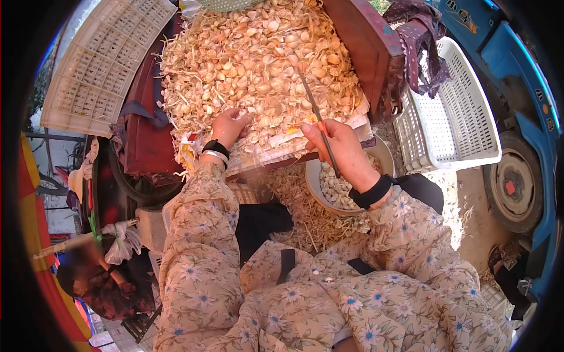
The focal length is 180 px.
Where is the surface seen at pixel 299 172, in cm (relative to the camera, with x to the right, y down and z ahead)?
(2.8, -2.9, 73.6)

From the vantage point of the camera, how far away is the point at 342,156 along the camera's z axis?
0.792ft

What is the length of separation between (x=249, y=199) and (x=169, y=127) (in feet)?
1.47

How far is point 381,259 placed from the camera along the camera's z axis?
27.1 centimetres

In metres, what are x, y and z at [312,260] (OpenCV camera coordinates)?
(0.039, 0.163, 0.334)

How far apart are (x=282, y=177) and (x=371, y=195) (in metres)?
0.53

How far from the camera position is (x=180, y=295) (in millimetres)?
140

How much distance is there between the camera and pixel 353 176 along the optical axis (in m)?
0.24

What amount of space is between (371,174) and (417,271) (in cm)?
16.2

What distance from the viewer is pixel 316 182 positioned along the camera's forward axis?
697 millimetres

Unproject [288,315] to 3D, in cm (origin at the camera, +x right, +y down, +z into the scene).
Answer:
(-0.5, 16.6, 17.5)

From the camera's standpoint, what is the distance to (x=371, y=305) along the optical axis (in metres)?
0.17

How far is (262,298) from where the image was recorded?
0.23 m

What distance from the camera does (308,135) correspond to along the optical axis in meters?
0.26

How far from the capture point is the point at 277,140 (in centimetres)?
38.0

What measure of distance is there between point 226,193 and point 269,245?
0.18 metres

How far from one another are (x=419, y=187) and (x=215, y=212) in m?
0.37

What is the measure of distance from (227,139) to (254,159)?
3.23 inches
